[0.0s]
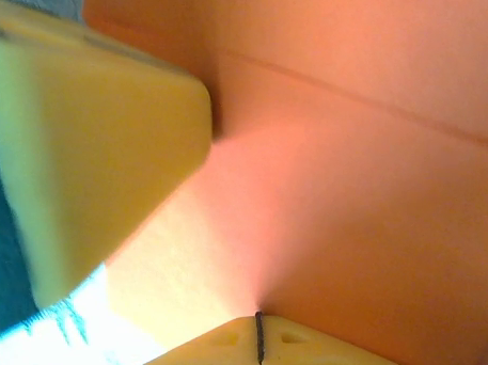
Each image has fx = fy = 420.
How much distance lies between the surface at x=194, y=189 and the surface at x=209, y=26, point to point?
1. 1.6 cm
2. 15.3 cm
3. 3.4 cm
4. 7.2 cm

3

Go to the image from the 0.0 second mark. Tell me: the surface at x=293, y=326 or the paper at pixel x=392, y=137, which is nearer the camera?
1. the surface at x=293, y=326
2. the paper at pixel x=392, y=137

2

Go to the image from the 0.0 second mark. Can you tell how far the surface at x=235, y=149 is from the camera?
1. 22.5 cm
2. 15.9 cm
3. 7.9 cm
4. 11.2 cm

3

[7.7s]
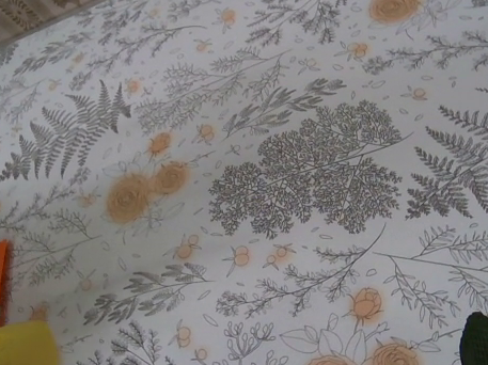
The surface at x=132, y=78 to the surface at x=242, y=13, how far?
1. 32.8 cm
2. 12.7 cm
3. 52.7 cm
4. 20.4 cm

2

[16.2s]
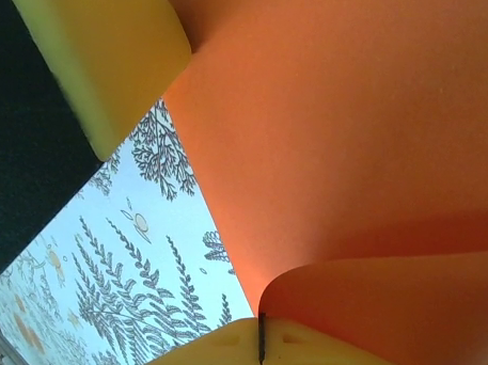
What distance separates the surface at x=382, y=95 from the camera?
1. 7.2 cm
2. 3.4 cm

1

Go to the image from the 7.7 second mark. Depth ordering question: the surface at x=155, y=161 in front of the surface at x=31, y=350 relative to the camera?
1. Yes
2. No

2

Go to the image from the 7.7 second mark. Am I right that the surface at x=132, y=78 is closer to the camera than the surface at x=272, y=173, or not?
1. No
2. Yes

1

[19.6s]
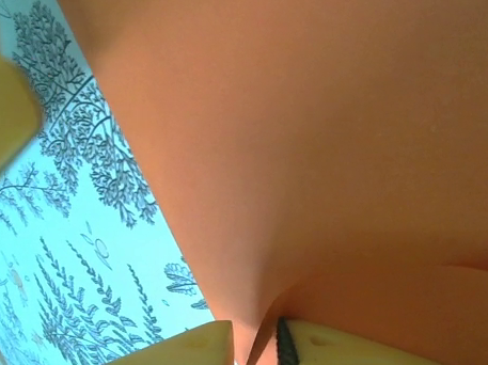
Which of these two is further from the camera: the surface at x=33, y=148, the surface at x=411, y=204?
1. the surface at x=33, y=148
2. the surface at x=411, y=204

1

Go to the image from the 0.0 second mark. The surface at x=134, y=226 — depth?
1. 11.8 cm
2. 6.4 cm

2

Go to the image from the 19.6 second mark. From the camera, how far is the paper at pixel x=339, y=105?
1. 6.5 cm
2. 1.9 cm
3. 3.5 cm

1

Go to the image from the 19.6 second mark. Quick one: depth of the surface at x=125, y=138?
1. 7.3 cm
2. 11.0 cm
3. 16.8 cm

2

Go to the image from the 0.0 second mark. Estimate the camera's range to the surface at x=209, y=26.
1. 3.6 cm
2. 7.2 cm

2

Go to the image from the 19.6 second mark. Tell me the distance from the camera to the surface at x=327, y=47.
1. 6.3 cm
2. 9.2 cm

1

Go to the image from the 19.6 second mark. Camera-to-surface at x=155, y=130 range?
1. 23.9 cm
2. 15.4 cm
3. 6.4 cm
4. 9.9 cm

4

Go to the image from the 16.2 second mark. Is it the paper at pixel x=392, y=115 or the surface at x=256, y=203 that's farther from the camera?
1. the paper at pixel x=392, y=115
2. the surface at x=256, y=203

2

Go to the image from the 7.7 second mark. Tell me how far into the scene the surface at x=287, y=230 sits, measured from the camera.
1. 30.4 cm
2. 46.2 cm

1

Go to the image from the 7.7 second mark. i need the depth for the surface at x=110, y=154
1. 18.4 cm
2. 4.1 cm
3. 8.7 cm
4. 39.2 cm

4

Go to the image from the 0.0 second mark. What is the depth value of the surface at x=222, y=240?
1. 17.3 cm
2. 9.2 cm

2

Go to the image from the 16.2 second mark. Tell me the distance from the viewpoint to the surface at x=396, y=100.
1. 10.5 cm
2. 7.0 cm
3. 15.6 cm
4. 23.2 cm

2

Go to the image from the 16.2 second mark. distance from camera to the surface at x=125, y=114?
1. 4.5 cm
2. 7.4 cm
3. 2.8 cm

2

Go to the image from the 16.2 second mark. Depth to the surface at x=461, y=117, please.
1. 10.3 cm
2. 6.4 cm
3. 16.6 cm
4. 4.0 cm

2

